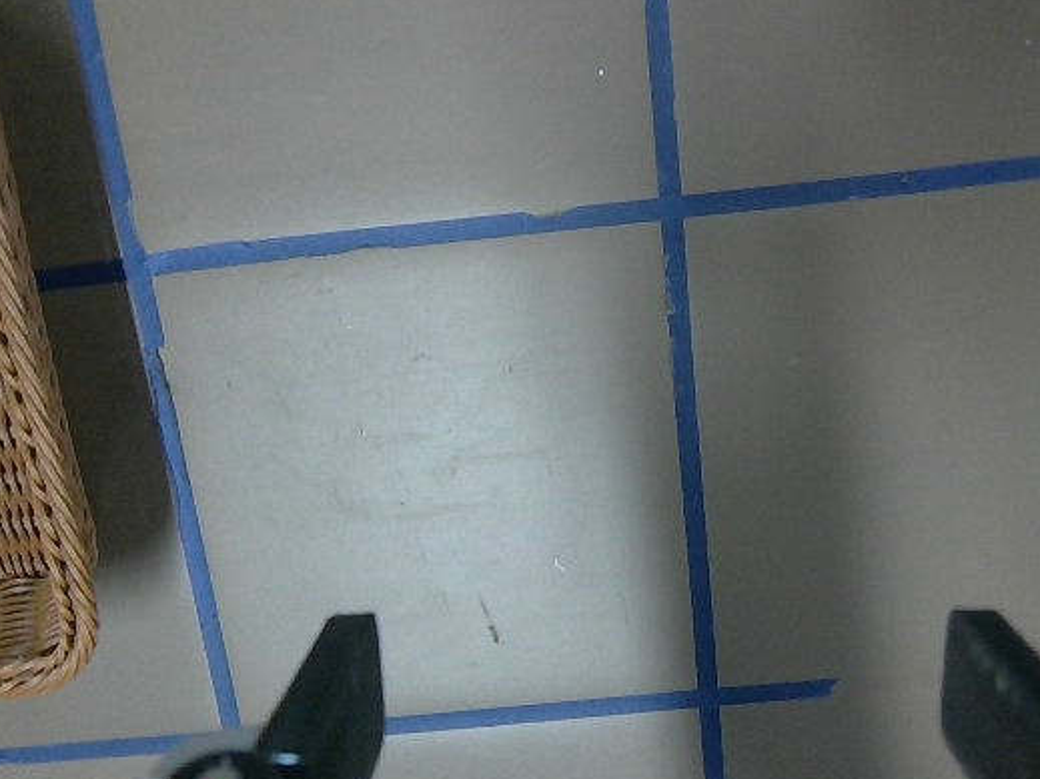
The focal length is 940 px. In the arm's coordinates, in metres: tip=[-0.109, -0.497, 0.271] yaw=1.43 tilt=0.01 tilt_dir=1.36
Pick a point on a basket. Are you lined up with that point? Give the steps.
Basket: pixel (13, 523)
Where the gripper would land: (628, 367)
Error right in the image ~ -0.281 m
Error up in the image ~ -0.064 m
Image right, in the arm's axes = (cos(yaw), sin(yaw)) = (cos(1.43), sin(1.43)) = (0.140, 0.990)
Image up, in the arm's axes = (-sin(yaw), cos(yaw)) = (-0.990, 0.140)
Move = error right * image right + error up * image up = -0.281 * (0.140, 0.990) + (-0.064) * (-0.990, 0.140) = (0.024, -0.287) m
Goal = tip + move = (-0.109, -0.497) + (0.024, -0.287) = (-0.085, -0.784) m
Length of the move = sqrt(0.024**2 + (-0.287)**2) = 0.288 m
Lined up (within 0.02 m)? 0.288 >= 0.02, so no
